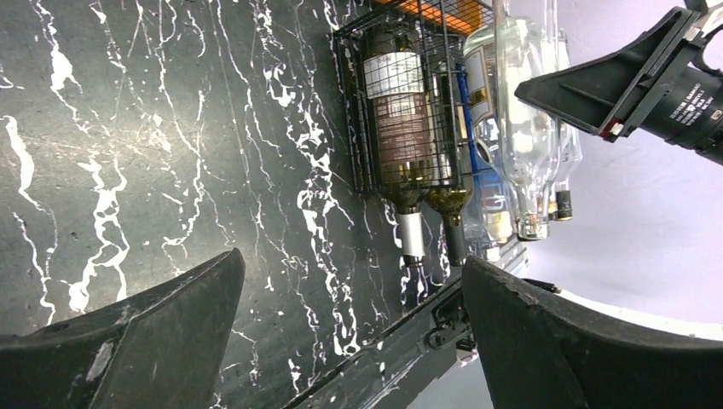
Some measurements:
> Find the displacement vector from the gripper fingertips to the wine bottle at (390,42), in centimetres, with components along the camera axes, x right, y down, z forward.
(4.3, -20.7, 27.1)
